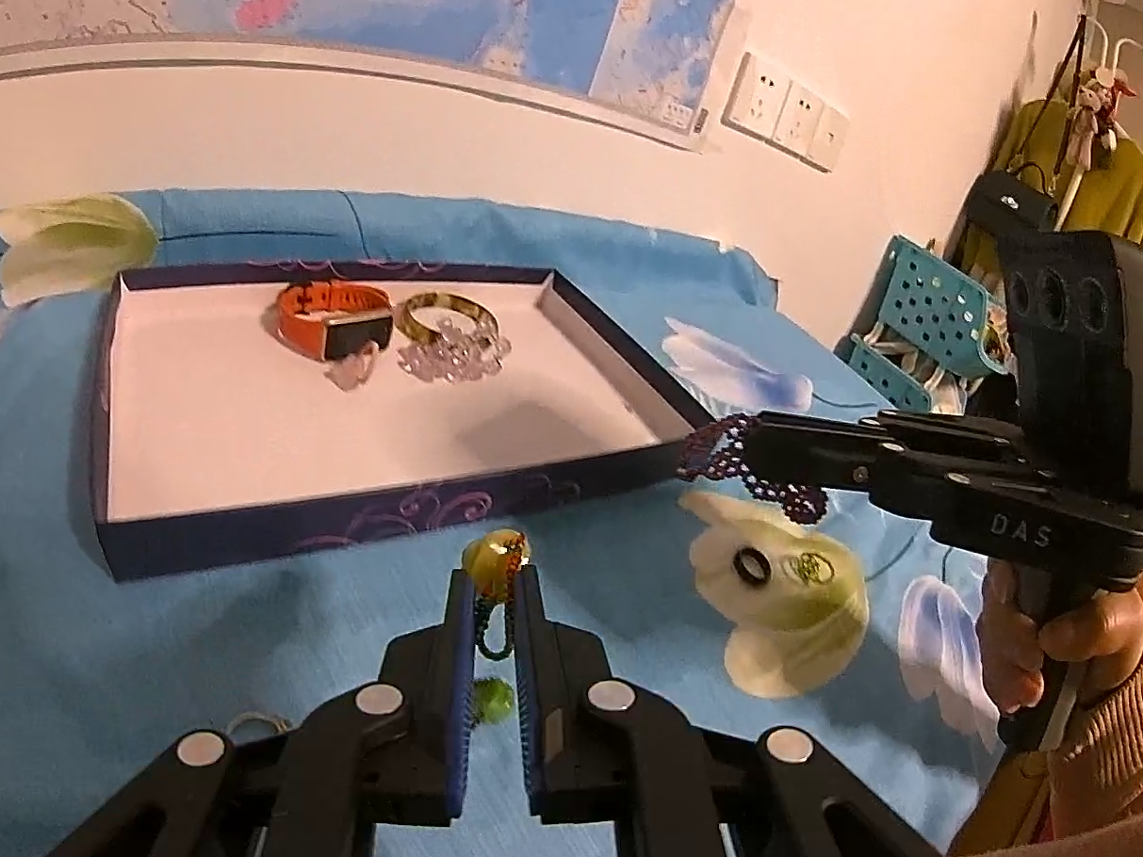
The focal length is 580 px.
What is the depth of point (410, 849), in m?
0.133
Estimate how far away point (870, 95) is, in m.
0.562
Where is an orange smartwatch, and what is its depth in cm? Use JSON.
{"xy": [329, 321], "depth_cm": 28.3}
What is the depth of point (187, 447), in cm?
22.3
